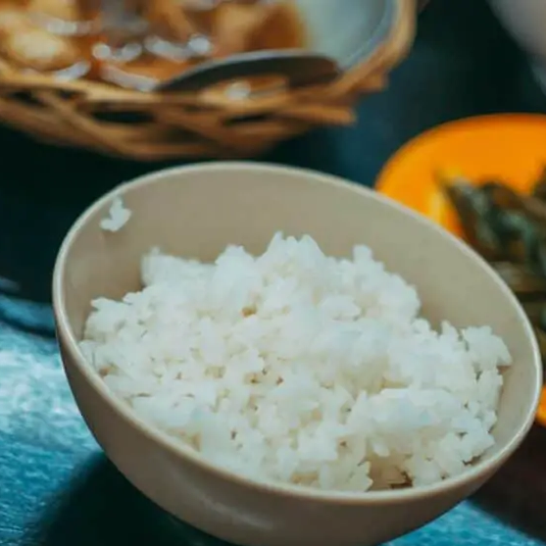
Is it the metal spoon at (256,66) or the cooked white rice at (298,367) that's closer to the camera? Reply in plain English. The metal spoon at (256,66) and the cooked white rice at (298,367) differ in depth, and the closer of them is the cooked white rice.
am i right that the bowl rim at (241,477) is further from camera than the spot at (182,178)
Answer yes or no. No
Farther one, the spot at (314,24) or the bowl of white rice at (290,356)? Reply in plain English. Given the spot at (314,24) and the bowl of white rice at (290,356), the farther one from the lens is the spot at (314,24).
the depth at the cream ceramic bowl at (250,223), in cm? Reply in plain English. The camera sees the cream ceramic bowl at (250,223) at a depth of 40.6 centimeters.
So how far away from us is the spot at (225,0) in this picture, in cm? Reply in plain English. Relative to the camera, the spot at (225,0) sits at a depth of 50.9 centimeters.
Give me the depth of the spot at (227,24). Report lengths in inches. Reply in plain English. The distance between the lens and the spot at (227,24) is 19.6 inches.
